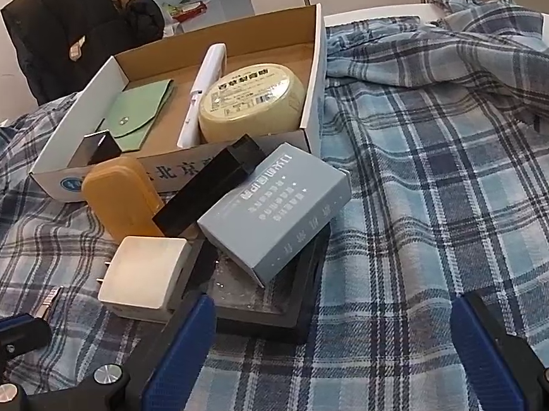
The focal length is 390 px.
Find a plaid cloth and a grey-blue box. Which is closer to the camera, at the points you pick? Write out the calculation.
Plaid cloth: at (508, 173), depth ~ 21.5 cm
Grey-blue box: at (262, 224), depth ~ 17.3 cm
Comparison: 17.3 < 21.5
Answer: grey-blue box
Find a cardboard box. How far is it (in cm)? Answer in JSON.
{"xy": [290, 39], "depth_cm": 35.4}
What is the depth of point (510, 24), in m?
0.28
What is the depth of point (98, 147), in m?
0.27
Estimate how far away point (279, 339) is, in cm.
17.0
